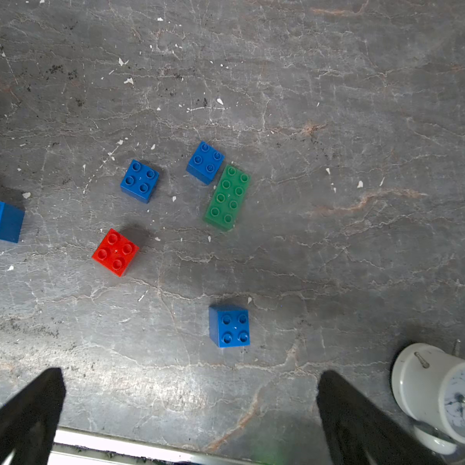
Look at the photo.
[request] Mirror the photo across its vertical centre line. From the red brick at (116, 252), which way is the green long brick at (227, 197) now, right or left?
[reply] left
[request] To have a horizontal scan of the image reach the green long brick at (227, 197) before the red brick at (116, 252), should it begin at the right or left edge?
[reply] right
